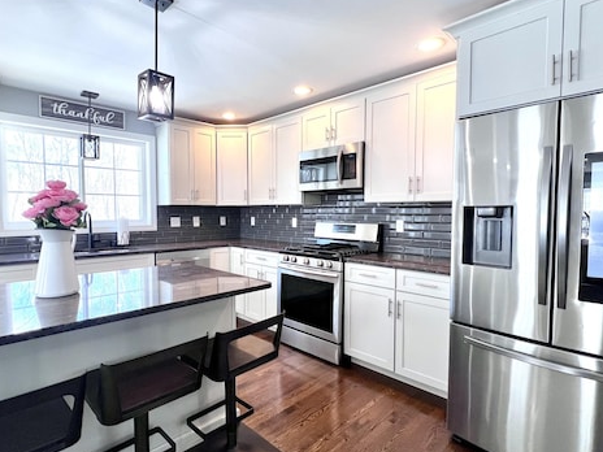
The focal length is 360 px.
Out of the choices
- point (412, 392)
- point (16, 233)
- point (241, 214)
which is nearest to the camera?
point (412, 392)

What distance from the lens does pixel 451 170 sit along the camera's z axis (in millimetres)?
2668

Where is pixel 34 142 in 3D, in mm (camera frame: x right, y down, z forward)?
(-2616, -817, 3400)

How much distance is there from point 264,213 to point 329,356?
220 cm

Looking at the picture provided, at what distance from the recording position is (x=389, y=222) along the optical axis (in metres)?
3.37

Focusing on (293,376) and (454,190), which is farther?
(293,376)

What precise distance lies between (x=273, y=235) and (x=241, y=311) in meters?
1.03

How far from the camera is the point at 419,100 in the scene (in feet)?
9.23

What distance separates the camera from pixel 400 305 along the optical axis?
2.64 m

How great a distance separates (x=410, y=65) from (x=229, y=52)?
1402mm

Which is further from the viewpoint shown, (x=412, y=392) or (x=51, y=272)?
(x=412, y=392)

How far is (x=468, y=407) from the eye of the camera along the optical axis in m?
2.04

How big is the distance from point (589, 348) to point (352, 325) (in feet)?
5.23

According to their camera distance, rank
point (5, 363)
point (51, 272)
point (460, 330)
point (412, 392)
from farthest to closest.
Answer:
point (412, 392) → point (460, 330) → point (51, 272) → point (5, 363)

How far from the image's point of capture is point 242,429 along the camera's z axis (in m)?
2.14

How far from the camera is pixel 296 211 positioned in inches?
167

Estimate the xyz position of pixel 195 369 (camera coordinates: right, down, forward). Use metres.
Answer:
(-0.47, 0.64, 1.56)

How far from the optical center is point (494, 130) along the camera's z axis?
1.93 meters

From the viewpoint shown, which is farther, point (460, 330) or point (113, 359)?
point (460, 330)

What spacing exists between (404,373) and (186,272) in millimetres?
1742

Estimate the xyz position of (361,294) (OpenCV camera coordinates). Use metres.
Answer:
(0.48, 0.55, 2.89)

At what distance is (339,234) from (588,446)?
239cm

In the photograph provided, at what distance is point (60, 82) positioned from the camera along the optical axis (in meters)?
3.11
